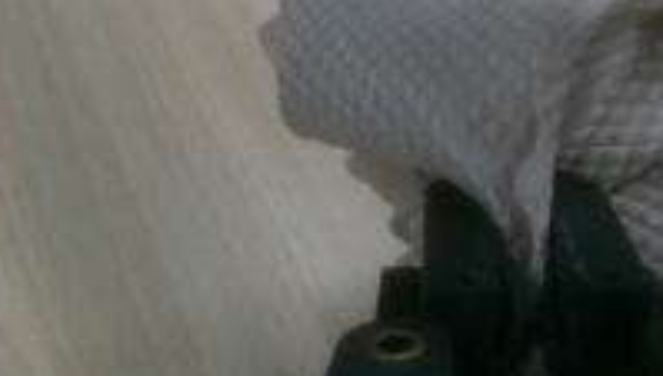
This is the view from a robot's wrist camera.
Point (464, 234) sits 85 millimeters from the camera.
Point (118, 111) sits 213 millimeters from the camera.
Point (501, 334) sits 76 millimeters from the camera.
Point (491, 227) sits 87 millimeters from the camera.
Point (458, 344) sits 74 millimeters from the camera.
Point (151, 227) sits 191 millimeters from the camera.
